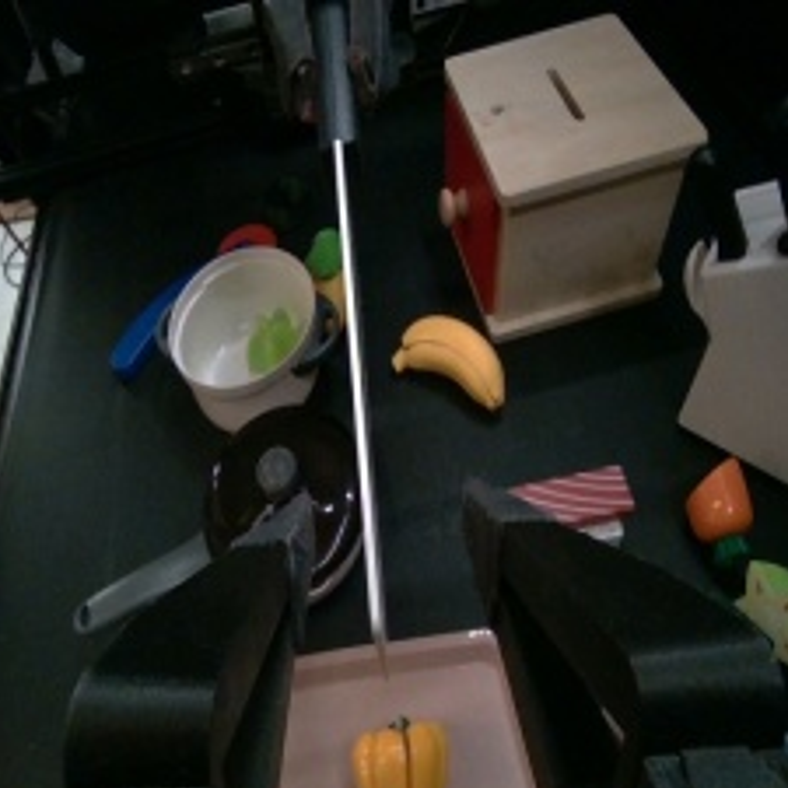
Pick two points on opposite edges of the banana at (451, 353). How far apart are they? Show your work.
True size ≈ 8.0 cm
Edges: (403, 333), (503, 376)
Size in the image = √((503 − 403)² + (376 − 333)²) = 109 px
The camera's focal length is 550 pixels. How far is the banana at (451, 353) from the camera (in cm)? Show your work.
Distance from the camera = focal length × true size ÷ size in the image = 550 × 8.0 ÷ 109 = 40.4 cm
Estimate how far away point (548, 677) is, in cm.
11.2
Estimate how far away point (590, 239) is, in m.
0.40
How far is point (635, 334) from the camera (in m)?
0.43
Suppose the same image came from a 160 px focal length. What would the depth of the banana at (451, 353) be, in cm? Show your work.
Distance from the camera = focal length × true size ÷ size in the image = 160 × 8.0 ÷ 109 = 11.7 cm
